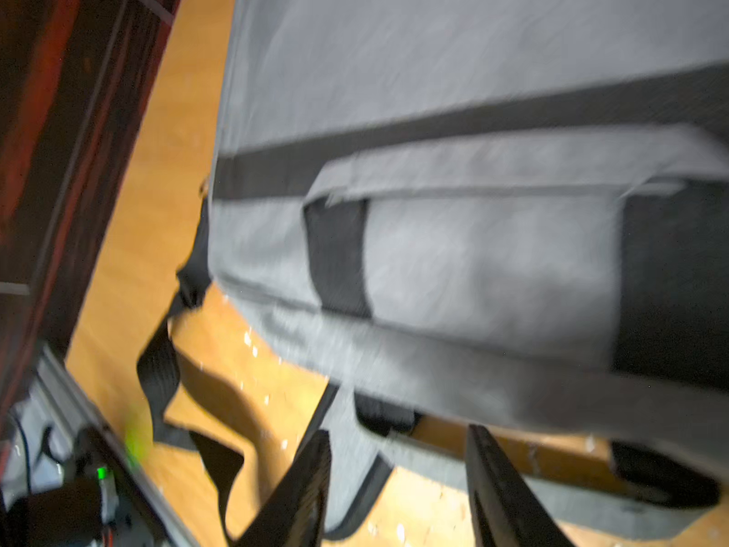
| the surface at (500,487) distance from viewpoint (millimeters) | 72 |
| distance from camera to the surface at (509,219) (millimeters) | 116 |
| the surface at (53,454) camera depth (millimeters) | 383 |
| range offset the surface at (551,76) behind the surface at (709,302) (millimeters) | 27 |
| real distance the surface at (301,445) to the surface at (53,454) (millimeters) | 364 |
| the surface at (301,445) vs the surface at (544,264) depth delta (millimeters) | 109 |
